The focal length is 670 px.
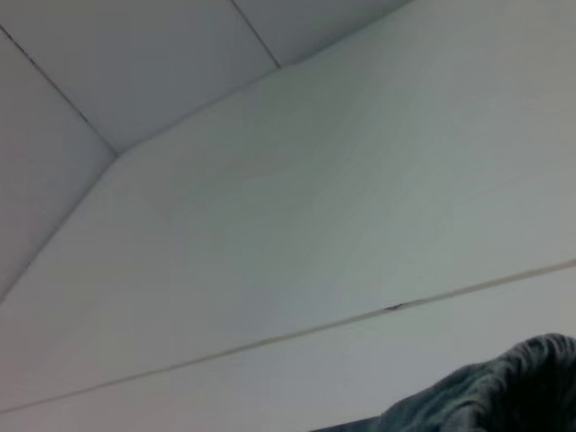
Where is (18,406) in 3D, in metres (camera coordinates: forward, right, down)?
(0.692, -0.268, 0.190)

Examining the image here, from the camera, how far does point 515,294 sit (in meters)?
0.38

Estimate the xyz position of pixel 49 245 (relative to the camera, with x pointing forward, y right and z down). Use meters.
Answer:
(1.044, -0.360, 0.045)

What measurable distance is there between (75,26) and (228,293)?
2.088ft

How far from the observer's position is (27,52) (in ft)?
3.54

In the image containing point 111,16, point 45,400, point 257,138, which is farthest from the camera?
point 111,16

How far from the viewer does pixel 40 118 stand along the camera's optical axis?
1079 millimetres

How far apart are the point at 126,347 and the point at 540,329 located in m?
0.41

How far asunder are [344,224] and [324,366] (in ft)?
0.52

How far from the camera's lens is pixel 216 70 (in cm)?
106.0

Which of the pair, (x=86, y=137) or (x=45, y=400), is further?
(x=86, y=137)

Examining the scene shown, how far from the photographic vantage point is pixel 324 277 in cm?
51.8

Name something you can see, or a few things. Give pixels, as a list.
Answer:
- ruffled elastic band (523, 409)

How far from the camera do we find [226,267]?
0.64 m

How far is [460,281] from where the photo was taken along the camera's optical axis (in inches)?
16.39

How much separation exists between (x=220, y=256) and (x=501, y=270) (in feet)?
1.10

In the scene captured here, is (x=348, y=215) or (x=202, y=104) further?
(x=202, y=104)

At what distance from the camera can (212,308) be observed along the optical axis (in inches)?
23.47
